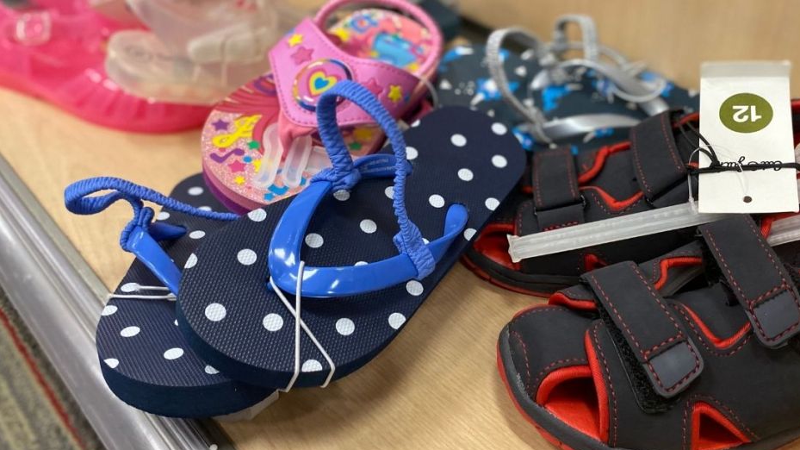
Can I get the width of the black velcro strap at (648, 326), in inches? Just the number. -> 0.8
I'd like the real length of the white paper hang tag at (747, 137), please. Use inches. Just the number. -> 2.6
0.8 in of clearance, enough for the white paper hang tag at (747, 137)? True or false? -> False.
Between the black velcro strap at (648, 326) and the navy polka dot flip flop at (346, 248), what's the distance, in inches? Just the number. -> 5.3
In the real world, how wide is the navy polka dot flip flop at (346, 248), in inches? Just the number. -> 2.8
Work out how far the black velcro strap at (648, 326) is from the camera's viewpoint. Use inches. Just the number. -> 15.8
